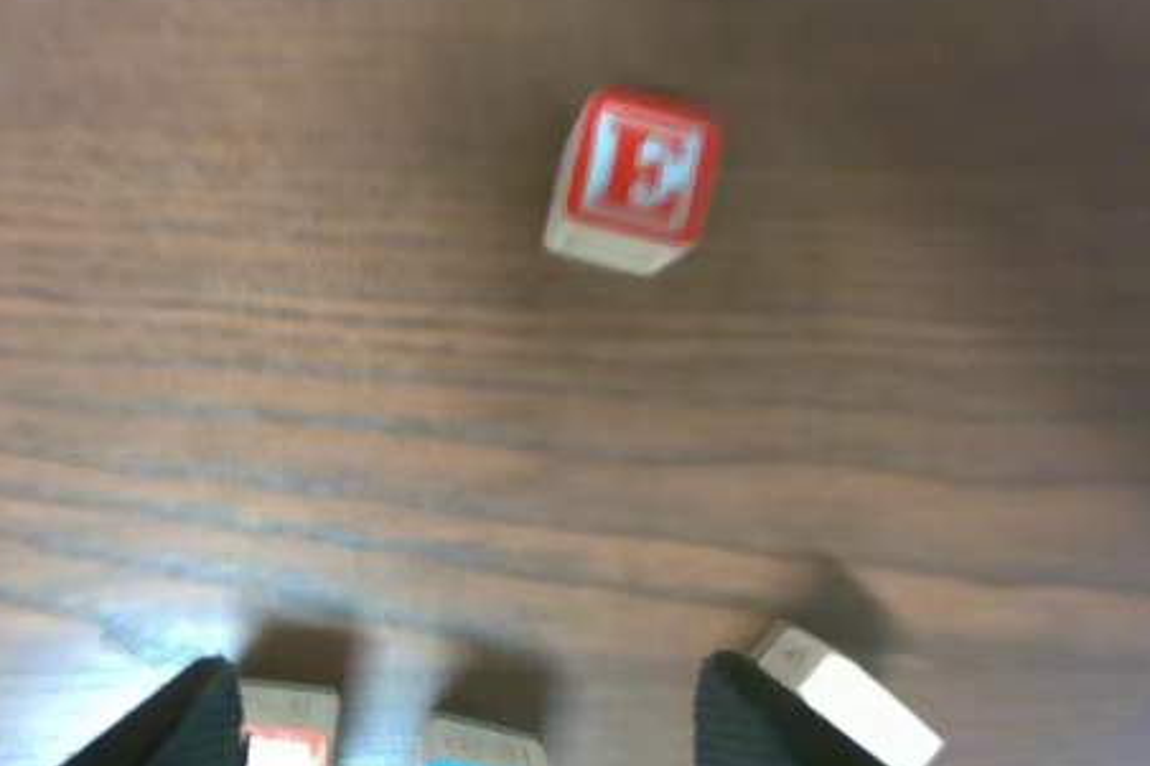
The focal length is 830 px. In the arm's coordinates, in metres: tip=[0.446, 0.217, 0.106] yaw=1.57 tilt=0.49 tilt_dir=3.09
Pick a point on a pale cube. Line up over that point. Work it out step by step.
Pale cube: at (843, 696)
Going straight down, the gripper lands at: (447, 581)
Offset right in the image ≈ 0.086 m
Offset up in the image ≈ -0.020 m
Image right, in the arm's axes = (cos(yaw), sin(yaw)) = (cos(1.57), sin(1.57)) = (0.001, 1.000)
Image up, in the arm's axes = (-sin(yaw), cos(yaw)) = (-1.000, 0.001)
Move = offset right × image right + offset up × image up = 0.086 × (0.001, 1.000) + (-0.020) × (-1.000, 0.001) = (0.020, 0.086) m
Goal = tip + move = (0.446, 0.217) + (0.020, 0.086) = (0.466, 0.303) m
Length of the move = √(0.020² + 0.086²) = 0.088 m
Lined up before moving (within 0.02 m)? 0.088 ≥ 0.02, so no
